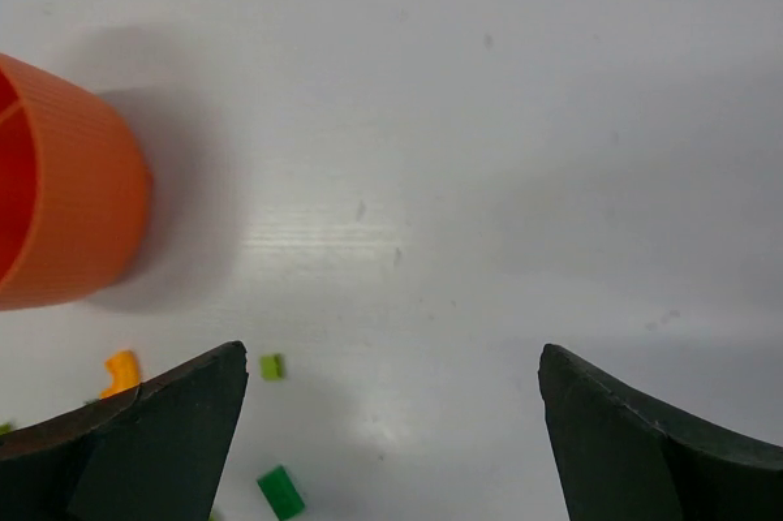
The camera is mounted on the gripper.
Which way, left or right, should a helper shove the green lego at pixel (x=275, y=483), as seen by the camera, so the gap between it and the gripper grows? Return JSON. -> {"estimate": "left"}
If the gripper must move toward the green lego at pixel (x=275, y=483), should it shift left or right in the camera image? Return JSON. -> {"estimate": "left"}
